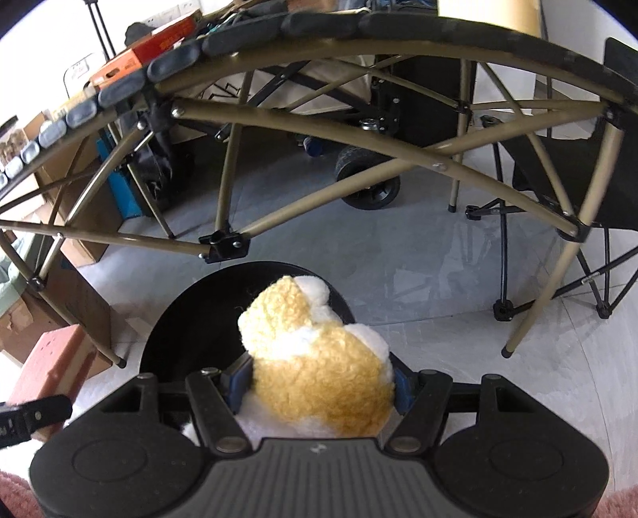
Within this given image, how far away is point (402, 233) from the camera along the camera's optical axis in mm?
704

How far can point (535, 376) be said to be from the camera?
43.6 cm

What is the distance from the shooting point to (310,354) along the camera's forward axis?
10.8 cm

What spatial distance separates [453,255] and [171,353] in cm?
60.7

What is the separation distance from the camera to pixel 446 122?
71.8 cm

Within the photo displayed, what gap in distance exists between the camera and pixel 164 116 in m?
0.17

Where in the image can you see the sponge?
(52, 362)

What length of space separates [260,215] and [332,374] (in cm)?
78.8

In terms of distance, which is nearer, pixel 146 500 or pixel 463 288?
pixel 146 500

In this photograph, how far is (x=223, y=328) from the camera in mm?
359

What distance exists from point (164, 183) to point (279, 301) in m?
0.78

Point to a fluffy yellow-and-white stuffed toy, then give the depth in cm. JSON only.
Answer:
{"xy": [315, 358], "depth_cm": 10.6}

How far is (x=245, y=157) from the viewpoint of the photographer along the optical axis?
110.5 cm

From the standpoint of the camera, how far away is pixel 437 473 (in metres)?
0.05

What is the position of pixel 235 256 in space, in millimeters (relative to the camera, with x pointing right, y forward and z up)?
(-84, 288, 31)

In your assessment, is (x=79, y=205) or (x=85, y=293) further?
(x=85, y=293)

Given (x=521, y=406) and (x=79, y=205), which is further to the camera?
(x=79, y=205)

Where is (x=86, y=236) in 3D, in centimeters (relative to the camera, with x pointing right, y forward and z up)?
(-26.5, 25.5, 5.8)

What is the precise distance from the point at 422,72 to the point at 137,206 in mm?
1031
